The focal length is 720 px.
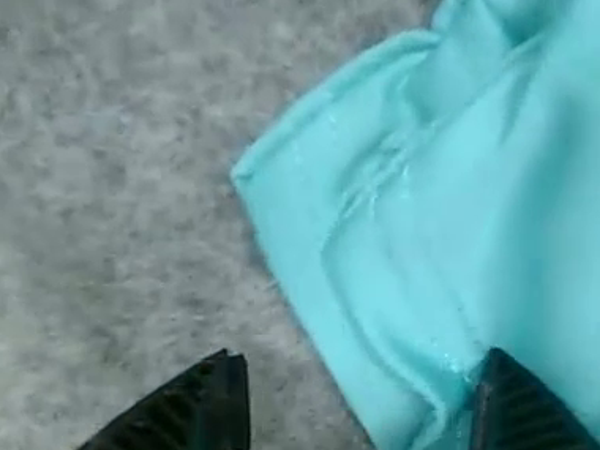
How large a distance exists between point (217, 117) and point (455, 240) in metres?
0.039

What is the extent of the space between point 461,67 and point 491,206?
2.0 centimetres

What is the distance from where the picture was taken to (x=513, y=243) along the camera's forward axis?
103mm

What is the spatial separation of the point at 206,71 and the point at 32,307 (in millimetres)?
51

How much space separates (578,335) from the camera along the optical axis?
0.354 feet

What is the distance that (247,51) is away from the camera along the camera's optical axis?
0.330 ft

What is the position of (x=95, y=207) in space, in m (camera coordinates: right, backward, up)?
(-0.032, -0.112, 0.003)

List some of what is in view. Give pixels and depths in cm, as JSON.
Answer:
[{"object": "rumpled teal sleeve", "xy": [439, 221], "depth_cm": 10.3}]

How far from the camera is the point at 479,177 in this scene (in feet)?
0.326

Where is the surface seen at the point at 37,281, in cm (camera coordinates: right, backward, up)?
(-4.4, -11.9, -0.9)

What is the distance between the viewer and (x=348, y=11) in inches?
3.84

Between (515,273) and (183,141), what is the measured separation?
5.3 centimetres

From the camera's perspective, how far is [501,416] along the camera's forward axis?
0.339 feet

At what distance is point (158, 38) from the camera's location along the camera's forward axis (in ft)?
0.331

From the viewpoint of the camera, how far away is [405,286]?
0.108m
